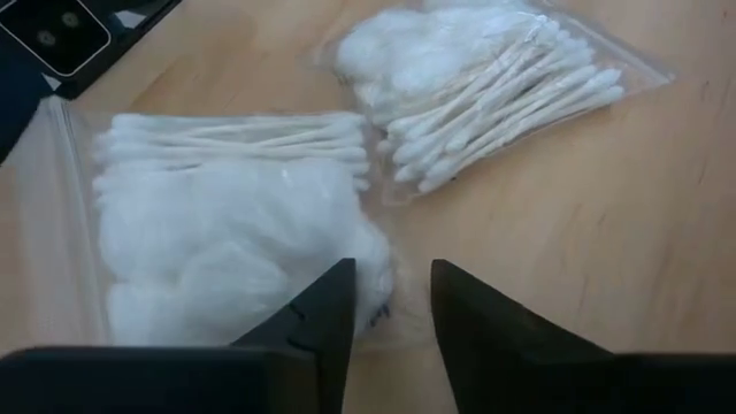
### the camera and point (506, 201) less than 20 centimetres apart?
yep

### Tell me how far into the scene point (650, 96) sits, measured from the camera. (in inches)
Maybe 4.8 inches.

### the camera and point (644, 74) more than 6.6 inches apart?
nope

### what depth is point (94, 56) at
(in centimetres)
23.8 centimetres from the camera.

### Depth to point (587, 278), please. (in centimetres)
10.1 centimetres, roughly.

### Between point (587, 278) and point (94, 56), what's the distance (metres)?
It's about 0.297 metres.

